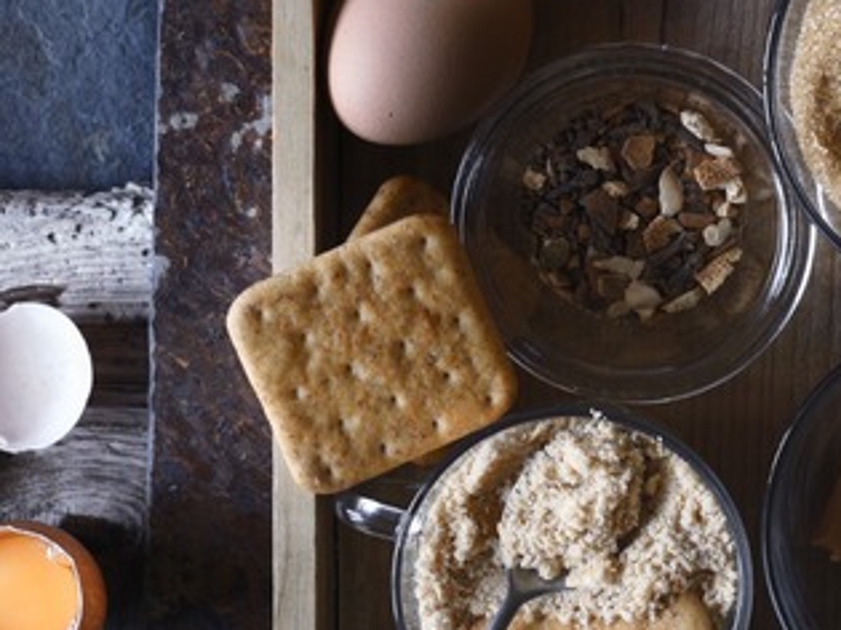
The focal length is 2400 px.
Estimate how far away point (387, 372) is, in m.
0.598
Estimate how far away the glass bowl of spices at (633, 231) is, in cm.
63.0
